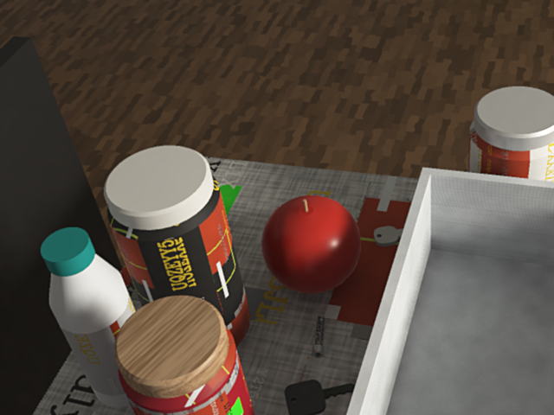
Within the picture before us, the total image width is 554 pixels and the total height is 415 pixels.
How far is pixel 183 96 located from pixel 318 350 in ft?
6.352

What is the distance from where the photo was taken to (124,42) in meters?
2.708

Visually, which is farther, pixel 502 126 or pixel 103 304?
pixel 502 126

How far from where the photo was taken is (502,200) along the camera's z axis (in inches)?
21.82

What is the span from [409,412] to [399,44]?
2079 mm

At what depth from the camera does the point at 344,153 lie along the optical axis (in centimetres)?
208.2

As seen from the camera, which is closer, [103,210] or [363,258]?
[363,258]

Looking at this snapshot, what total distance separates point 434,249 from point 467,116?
159.8cm

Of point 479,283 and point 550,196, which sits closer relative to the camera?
point 550,196

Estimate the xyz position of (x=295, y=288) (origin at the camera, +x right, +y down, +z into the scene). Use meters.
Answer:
(0.014, 0.061, 0.573)

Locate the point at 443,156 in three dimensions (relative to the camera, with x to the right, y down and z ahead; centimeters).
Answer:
(44.0, -13.4, 201.5)

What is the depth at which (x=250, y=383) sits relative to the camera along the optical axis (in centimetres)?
54.4

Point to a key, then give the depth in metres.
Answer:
[312, 396], 0.525 metres

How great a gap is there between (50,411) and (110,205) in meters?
0.177

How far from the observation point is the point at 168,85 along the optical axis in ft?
8.073

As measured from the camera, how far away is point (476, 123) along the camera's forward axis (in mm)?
553

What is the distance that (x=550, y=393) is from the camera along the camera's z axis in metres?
0.502

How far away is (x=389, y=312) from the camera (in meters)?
0.471

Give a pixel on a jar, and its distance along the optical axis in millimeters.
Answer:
[180, 360], 403 millimeters
